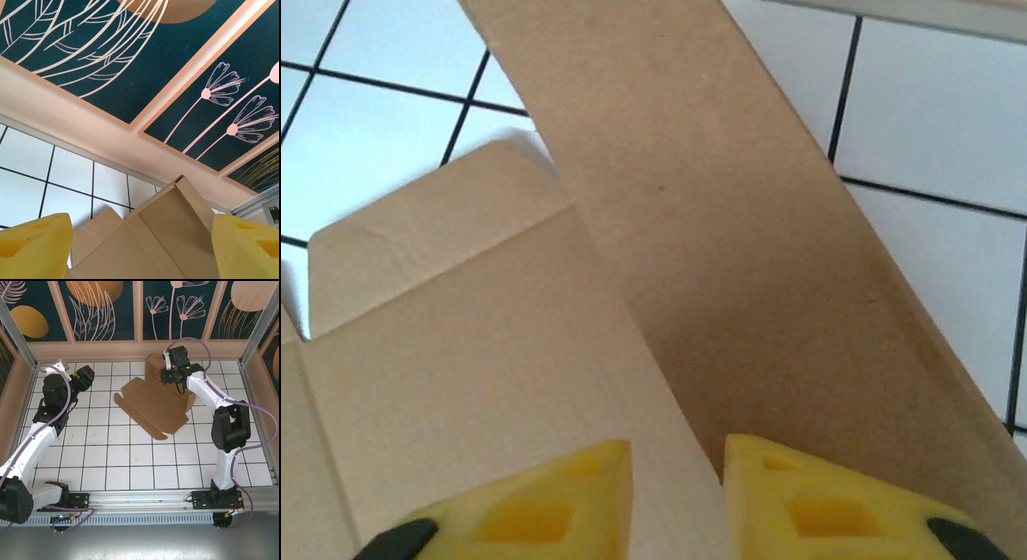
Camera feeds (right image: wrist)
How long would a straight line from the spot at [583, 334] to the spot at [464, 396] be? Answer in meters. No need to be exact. 0.06m
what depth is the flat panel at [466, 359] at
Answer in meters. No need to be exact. 0.26m
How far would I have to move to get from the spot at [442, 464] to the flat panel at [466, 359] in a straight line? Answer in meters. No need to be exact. 0.05m
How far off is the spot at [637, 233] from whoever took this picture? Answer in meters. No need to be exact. 0.11m
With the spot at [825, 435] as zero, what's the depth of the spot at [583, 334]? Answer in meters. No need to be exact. 0.16m
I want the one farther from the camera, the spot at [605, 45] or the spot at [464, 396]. the spot at [464, 396]
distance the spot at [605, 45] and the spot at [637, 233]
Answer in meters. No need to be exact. 0.04m
